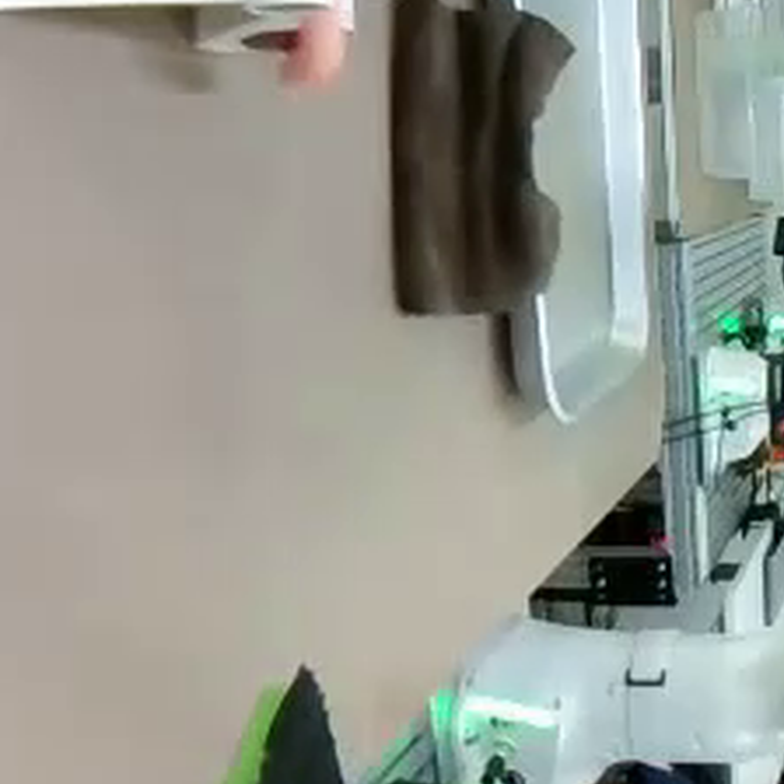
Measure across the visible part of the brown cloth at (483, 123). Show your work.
Actual size: about 16.6 cm
Edge pixels: (483, 12), (483, 313)
Size in pixels = 313 - 12 = 301 px
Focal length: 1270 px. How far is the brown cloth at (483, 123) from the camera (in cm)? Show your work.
Depth = focal length * actual size / size in pixels = 1270 * 16.6 / 301 = 70.0 cm
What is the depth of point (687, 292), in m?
2.160
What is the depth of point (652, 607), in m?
2.189
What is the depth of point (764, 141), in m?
2.742
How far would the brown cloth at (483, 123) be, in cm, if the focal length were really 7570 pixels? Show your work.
Depth = focal length * actual size / size in pixels = 7570 * 16.6 / 301 = 417.5 cm
